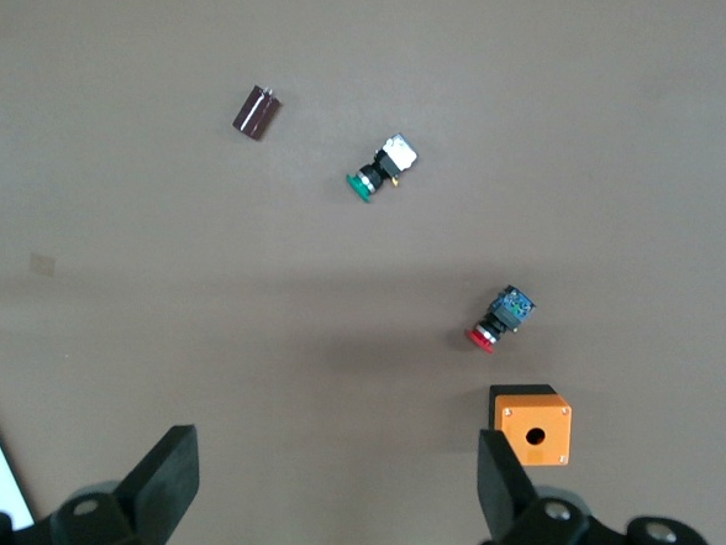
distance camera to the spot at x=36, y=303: 59 cm
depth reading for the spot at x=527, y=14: 51 cm
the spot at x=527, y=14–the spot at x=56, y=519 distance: 58 cm
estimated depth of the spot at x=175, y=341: 59 cm
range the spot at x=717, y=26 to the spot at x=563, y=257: 30 cm
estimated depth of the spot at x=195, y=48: 53 cm
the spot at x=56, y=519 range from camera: 10 cm
